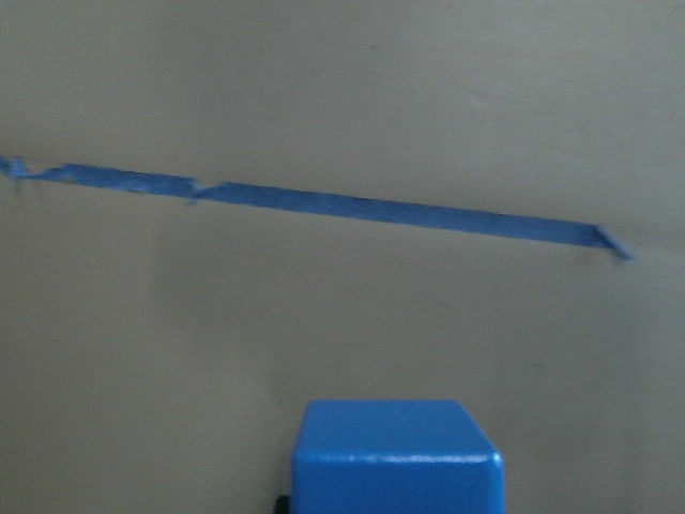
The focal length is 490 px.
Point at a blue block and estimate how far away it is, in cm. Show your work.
Pixel: (367, 455)
Opposite edges: (292, 457), (500, 457)
Apparent size = 500 - 292 = 208 px
Actual size: about 5.6 cm
Distance from the camera = focal length * actual size / apparent size = 490 * 5.6 / 208 = 13.2 cm
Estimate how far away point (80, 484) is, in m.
0.23
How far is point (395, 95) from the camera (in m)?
0.23
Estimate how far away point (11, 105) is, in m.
0.25
